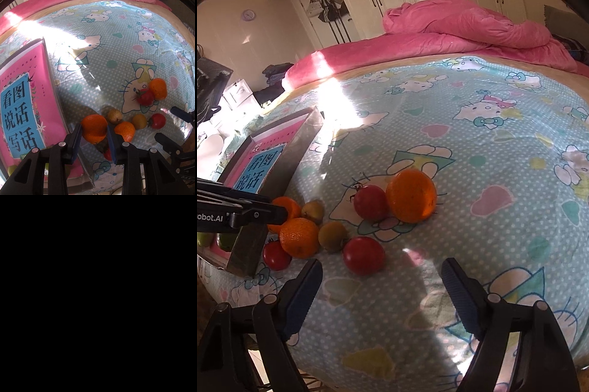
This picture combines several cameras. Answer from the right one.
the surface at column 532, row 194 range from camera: 13 cm
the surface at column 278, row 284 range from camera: 14 cm
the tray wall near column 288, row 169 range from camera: 23 cm
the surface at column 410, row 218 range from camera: 14 cm
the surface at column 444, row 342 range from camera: 8 cm
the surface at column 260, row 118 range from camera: 50 cm
